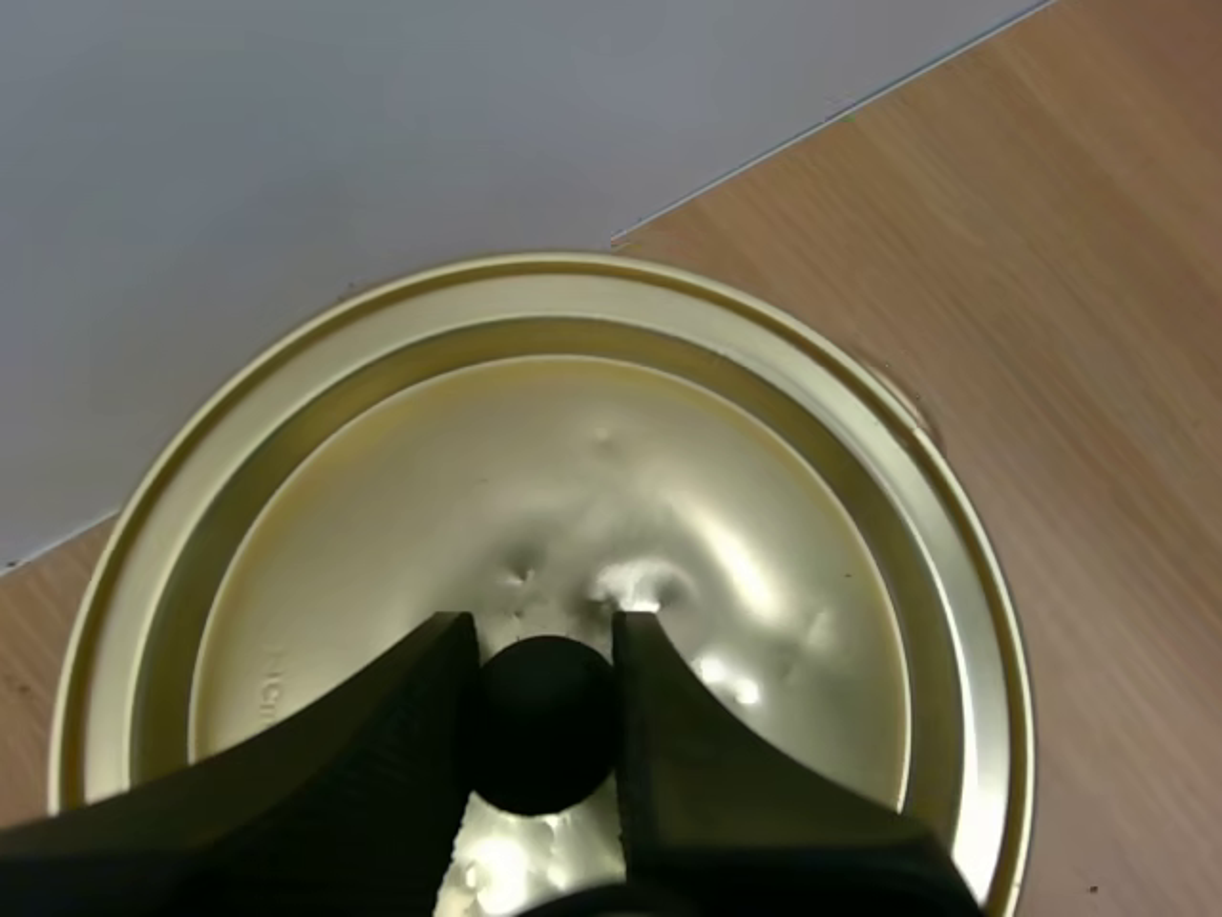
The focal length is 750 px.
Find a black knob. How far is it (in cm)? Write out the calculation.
Location: (543, 736)
Edges: (536, 815), (554, 636)
Span in the image = √((554 − 536)² + (815 − 636)²) = 180 px
True span ≈ 2.7 cm
Distance from the camera = focal length × true span / span in the image = 750 × 2.7 / 180 = 11.3 cm
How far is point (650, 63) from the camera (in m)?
0.300
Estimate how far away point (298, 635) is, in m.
0.142
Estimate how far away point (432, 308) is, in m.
0.143
